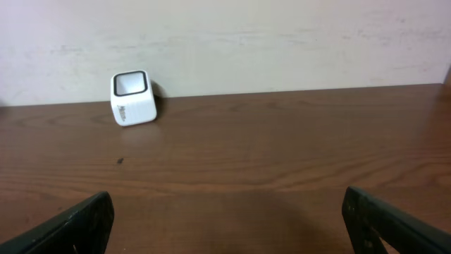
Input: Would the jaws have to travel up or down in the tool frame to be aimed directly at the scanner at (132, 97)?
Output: down
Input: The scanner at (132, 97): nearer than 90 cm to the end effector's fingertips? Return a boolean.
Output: true
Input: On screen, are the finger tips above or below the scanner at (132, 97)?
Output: below
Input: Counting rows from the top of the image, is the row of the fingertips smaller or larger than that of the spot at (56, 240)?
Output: smaller
